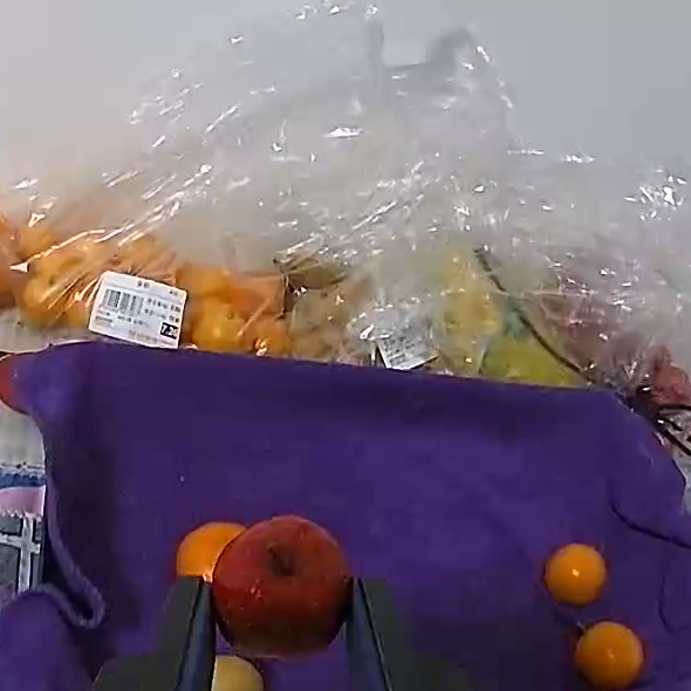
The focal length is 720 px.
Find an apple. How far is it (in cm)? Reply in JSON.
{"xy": [282, 583], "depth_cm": 11.4}
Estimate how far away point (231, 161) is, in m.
0.397
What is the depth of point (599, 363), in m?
0.442
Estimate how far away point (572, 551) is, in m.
0.332
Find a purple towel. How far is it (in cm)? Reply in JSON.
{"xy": [409, 470], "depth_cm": 39.0}
